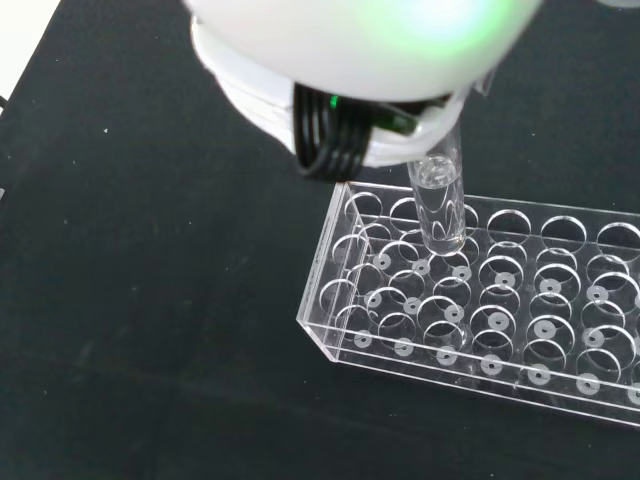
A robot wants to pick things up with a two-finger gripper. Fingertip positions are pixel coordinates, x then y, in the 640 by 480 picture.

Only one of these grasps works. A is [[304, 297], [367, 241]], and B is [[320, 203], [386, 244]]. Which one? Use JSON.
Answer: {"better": "B", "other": "slips"}

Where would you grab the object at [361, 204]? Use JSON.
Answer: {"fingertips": [[308, 196], [386, 279]]}

